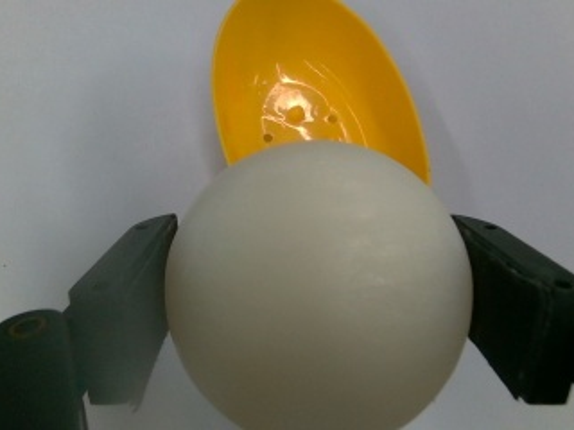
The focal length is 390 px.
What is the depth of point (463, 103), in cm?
20.8
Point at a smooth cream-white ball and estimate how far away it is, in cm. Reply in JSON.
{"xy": [318, 269], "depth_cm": 7.1}
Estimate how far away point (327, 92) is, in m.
0.180
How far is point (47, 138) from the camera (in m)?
0.207
